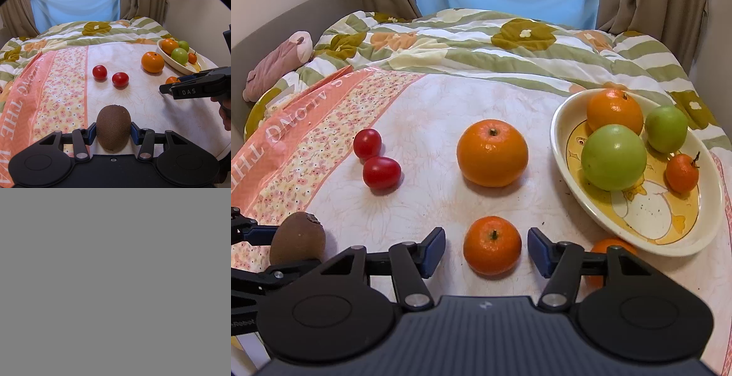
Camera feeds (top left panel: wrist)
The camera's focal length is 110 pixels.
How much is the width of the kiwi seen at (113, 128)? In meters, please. 0.043m
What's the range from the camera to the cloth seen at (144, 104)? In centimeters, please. 19.7cm
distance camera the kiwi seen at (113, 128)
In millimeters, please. 124mm
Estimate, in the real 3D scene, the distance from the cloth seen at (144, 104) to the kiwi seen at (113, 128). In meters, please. 0.097m
